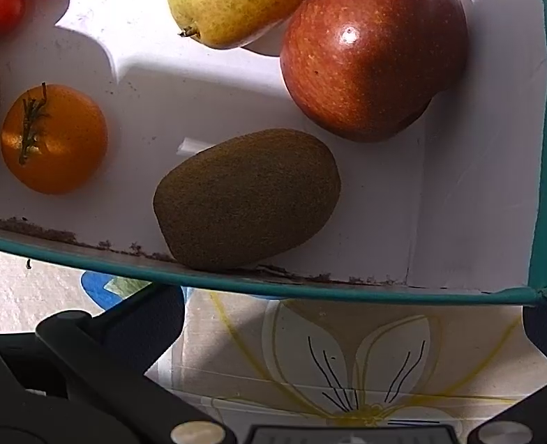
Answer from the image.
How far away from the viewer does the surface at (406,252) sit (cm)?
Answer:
20.9 centimeters from the camera.
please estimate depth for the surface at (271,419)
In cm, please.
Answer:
20.2 centimeters.
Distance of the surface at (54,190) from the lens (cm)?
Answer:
Somewhere near 18.2 centimeters.
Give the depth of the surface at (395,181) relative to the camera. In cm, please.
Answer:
Estimated at 21.1 centimeters.
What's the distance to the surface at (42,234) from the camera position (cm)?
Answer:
Maybe 20.1 centimeters.
